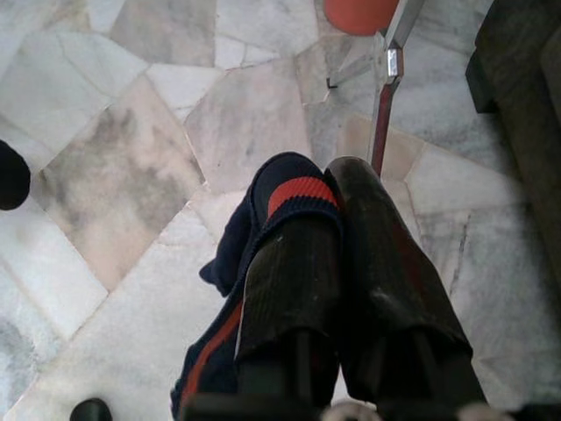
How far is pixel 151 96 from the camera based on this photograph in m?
0.845

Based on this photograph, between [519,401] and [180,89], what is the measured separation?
95.2cm

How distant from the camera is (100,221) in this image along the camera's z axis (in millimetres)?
735

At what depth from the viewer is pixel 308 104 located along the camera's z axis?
839 millimetres

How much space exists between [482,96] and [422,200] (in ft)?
0.952

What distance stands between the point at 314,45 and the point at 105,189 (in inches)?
24.14

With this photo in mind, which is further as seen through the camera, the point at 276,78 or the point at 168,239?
the point at 276,78

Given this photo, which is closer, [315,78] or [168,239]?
[168,239]

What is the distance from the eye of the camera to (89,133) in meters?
0.809

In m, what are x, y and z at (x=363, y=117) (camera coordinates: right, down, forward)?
(0.193, -0.209, 0.830)

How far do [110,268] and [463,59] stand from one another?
962 millimetres

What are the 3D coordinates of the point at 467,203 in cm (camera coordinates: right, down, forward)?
(40.6, -0.8, 76.6)

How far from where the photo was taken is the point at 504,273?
28.15 inches

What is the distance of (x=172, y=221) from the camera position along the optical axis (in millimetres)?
735

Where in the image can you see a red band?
(298,192)

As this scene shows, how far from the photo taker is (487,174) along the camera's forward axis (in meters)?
0.792

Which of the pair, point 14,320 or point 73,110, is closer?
point 14,320

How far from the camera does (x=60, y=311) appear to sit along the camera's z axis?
2.216 feet
